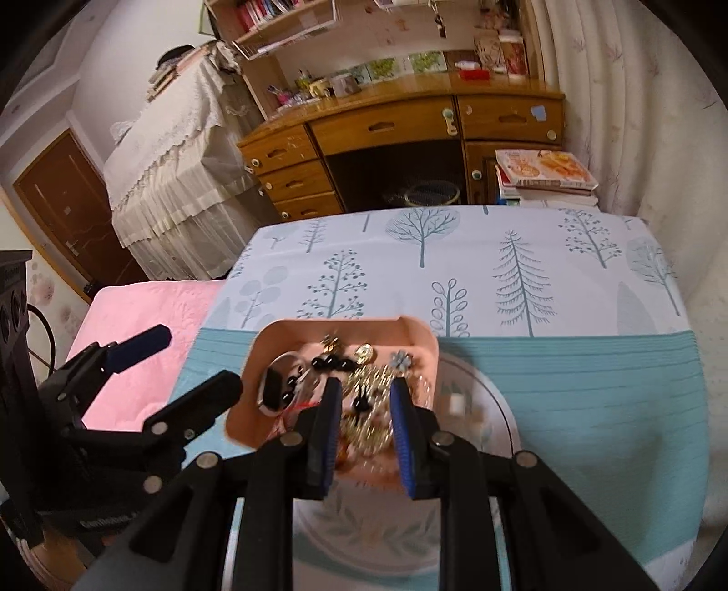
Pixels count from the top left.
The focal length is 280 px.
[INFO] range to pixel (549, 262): 26 cm.
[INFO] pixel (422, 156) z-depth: 102 cm.
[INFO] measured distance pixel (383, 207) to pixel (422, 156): 31 cm.
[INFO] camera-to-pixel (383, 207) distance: 123 cm.
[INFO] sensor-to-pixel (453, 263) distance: 30 cm.
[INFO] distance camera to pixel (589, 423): 16 cm.
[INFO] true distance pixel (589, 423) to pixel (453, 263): 22 cm.
